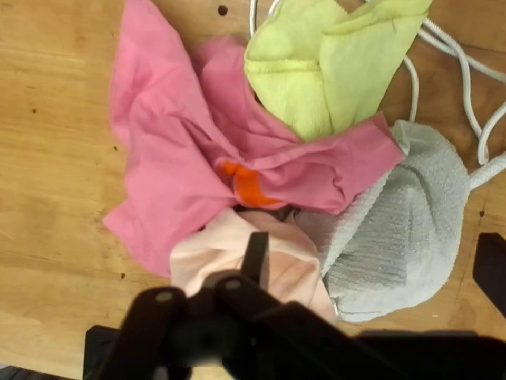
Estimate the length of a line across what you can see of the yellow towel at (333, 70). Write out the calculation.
Physical size ~ 12.9 cm
Edges: (244, 70), (396, 70)
Apparent size = 396 - 244 = 152 px
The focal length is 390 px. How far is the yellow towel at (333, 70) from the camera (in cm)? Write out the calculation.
Distance from the camera = focal length * physical size / apparent size = 390 * 12.9 / 152 = 33.1 cm
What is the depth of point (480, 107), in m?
0.369
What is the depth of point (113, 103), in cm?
36.3
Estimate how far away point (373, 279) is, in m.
0.309
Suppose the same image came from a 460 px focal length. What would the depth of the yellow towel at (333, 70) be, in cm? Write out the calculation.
Distance from the camera = focal length * physical size / apparent size = 460 * 12.9 / 152 = 39.0 cm
